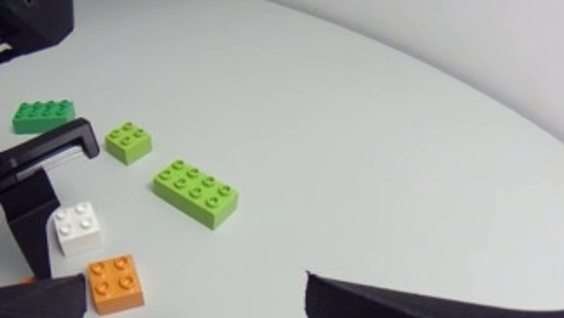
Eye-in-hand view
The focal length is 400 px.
Say the depth of the small lime brick located at (124, 142). Answer: 0.332 m
Not the pixel distance, the real one: how far is the small lime brick located at (124, 142) from the long lime brick located at (194, 189)? Answer: 0.086 m
Roughly how much farther back than the orange brick located at (116, 282) is the long lime brick located at (194, 189)? Answer: 0.074 m
For this photo, is pixel (238, 310) or the dark green brick located at (44, 116) closer to the camera? Answer: pixel (238, 310)
Checking: how far is the white brick located at (77, 226) from my camera right now? Answer: 0.255 m
Let me know whether pixel (362, 203) is farther from the camera than 0.2 m. Answer: yes
